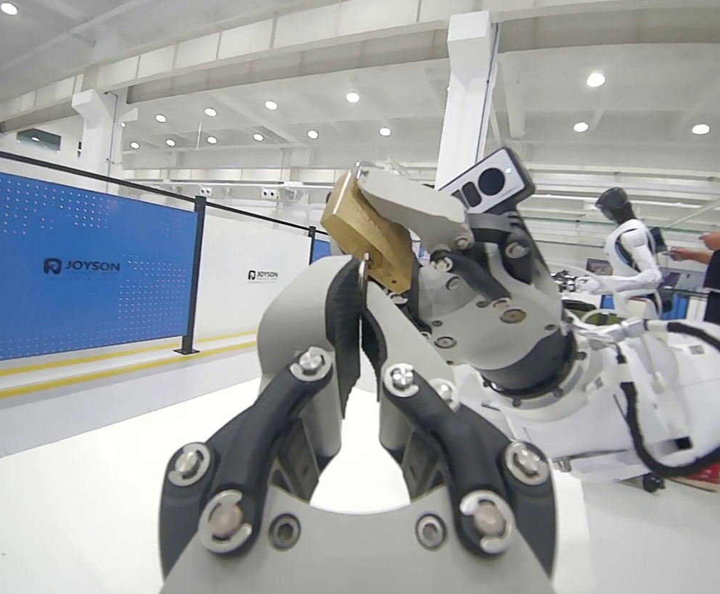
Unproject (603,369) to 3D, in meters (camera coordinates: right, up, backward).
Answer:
(0.143, -0.042, -0.194)

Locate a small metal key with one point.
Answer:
[364,271]

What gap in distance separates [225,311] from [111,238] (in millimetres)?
1090

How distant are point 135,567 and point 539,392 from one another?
345 mm

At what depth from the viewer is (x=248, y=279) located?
3068mm

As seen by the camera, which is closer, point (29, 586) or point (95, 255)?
point (29, 586)

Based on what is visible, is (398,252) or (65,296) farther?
(65,296)

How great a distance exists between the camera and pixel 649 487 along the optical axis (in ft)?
5.162

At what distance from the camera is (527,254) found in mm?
145

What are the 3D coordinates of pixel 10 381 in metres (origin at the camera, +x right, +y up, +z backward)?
(-1.733, -0.423, -1.633)

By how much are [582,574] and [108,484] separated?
501mm

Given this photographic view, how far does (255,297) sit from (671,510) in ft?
10.294

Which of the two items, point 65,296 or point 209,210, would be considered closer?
point 65,296

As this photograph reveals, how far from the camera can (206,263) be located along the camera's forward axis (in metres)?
2.643

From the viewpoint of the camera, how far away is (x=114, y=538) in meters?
0.299

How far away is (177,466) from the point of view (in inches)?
2.78

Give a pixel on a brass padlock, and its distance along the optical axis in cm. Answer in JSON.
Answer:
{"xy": [367, 239], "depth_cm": 12.8}

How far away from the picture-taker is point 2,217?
152.7cm

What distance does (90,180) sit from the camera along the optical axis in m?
2.123
